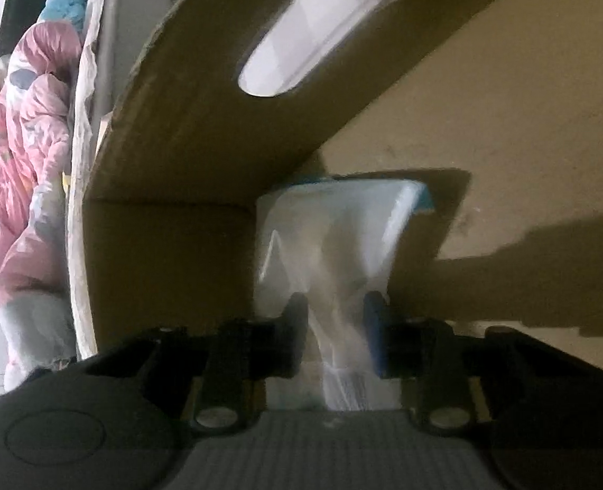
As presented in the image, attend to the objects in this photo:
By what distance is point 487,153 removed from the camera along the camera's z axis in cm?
12.0

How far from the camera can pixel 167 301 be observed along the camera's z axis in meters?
0.195

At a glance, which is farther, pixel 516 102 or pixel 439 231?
pixel 439 231

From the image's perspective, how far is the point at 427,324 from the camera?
0.310 ft

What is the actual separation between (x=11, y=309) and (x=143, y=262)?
2.185 ft

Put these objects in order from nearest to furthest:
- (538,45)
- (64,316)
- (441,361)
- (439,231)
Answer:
(441,361), (538,45), (439,231), (64,316)

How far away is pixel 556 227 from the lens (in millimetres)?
103

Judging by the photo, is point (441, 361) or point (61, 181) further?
point (61, 181)

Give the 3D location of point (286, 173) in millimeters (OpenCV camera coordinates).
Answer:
(-8, -36, 198)

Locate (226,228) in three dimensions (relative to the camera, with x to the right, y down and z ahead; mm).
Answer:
(-42, -9, 218)

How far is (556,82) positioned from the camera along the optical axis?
98mm

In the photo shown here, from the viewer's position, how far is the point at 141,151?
0.153 meters

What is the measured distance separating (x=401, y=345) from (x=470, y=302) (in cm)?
5.1

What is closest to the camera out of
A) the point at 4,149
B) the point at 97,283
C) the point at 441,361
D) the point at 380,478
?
the point at 380,478

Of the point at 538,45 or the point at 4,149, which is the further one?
the point at 4,149

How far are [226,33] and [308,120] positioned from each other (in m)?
0.060

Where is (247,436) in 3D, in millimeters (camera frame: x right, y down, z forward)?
(-9, 30, 56)

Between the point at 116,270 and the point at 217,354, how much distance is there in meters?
0.128

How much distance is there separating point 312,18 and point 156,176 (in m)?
0.102

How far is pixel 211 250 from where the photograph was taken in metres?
0.213

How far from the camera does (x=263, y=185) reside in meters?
0.204

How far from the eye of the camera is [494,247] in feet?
0.397

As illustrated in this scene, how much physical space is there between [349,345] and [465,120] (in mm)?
88
